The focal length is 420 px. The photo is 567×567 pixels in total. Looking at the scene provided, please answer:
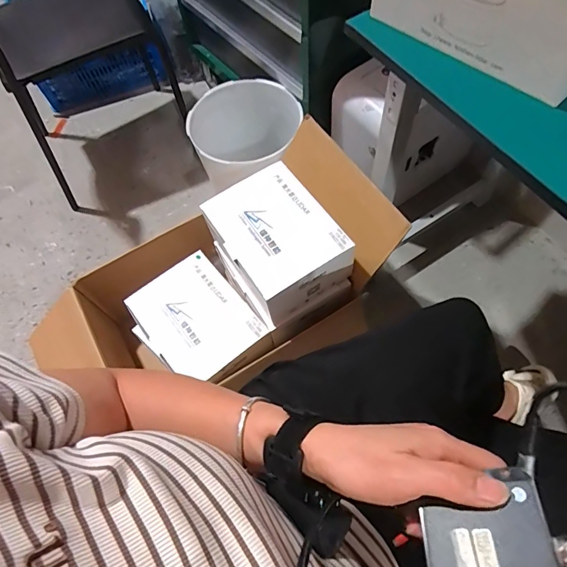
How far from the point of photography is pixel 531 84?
0.47m

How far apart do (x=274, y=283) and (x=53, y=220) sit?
3.163ft

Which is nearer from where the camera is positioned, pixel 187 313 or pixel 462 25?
pixel 462 25

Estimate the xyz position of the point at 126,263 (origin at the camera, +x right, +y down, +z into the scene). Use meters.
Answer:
(-0.379, -0.049, 1.012)

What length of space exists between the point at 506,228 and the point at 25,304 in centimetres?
145.6

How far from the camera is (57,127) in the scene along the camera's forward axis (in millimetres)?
1570

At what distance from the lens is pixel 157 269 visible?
1.04 meters

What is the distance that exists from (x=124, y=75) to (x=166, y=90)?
146 mm

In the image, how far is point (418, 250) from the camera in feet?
4.03

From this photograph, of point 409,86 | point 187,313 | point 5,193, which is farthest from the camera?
point 5,193

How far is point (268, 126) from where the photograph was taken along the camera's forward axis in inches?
47.26

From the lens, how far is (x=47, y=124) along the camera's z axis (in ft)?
5.19

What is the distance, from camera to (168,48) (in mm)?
1444

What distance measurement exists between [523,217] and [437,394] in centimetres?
86.9

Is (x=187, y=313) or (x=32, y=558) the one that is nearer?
(x=32, y=558)

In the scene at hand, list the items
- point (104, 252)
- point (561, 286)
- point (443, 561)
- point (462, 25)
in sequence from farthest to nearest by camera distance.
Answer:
point (104, 252) > point (561, 286) > point (462, 25) > point (443, 561)

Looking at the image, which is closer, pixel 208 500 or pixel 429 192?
pixel 208 500

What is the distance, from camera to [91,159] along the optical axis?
1.46 meters

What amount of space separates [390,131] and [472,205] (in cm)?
67.4

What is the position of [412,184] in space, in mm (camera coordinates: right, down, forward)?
(376, -290, 1227)

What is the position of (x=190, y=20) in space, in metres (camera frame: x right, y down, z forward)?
(-0.286, -0.813, 1.299)

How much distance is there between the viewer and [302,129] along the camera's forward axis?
36.21 inches

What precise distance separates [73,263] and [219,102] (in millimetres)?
668
